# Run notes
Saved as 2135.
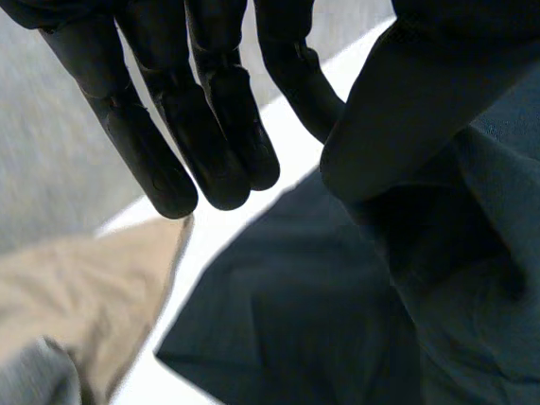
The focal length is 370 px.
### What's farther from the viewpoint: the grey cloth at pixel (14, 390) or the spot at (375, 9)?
the spot at (375, 9)

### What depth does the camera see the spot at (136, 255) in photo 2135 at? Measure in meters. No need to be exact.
0.45 meters

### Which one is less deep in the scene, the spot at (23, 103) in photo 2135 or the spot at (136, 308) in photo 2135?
the spot at (136, 308) in photo 2135

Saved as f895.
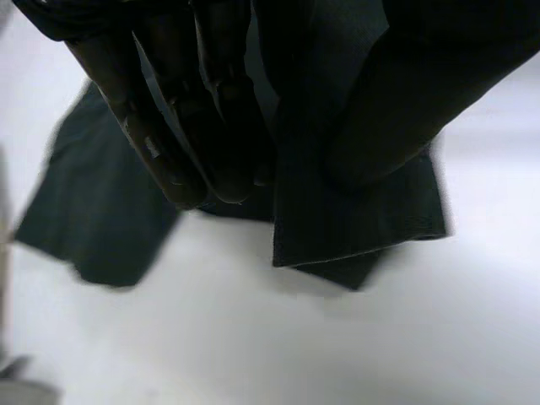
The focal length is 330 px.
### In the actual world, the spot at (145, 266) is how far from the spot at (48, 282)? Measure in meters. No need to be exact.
0.11 meters

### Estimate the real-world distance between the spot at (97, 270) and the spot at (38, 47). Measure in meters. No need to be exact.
0.45 meters

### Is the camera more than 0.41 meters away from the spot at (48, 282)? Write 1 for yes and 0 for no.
0

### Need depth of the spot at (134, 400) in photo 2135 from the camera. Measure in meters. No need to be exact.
0.33 meters

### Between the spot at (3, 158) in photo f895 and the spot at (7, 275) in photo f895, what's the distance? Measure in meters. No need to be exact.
0.19 meters

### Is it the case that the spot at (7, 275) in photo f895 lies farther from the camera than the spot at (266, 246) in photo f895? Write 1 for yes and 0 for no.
1

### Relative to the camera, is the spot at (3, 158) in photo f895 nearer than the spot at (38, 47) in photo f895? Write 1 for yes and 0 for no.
1

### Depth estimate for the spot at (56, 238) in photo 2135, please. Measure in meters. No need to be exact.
0.63 meters

